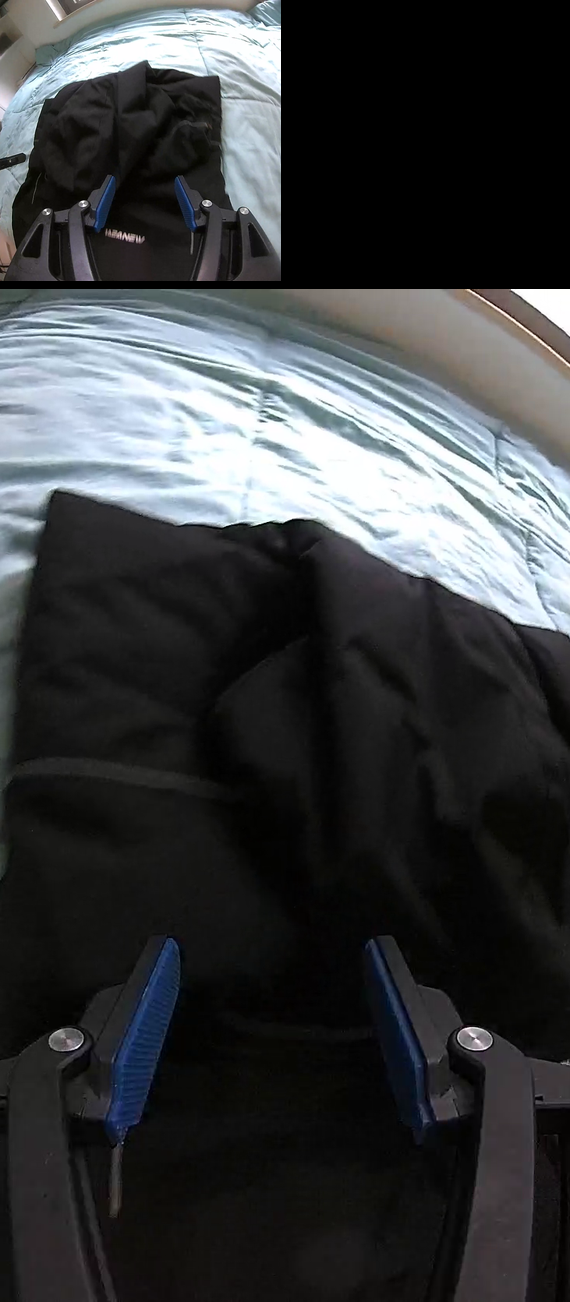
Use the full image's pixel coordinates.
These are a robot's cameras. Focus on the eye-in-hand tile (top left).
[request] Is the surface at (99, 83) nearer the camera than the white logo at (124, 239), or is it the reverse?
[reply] the white logo at (124, 239)
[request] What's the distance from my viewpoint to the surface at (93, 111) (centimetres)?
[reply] 19.4 cm
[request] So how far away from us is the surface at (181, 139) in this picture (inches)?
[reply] 6.6 in
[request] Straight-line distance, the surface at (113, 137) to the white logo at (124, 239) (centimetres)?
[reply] 14.8 cm
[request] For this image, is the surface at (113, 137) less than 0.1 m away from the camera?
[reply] no
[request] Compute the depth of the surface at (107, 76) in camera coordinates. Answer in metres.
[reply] 0.222 m
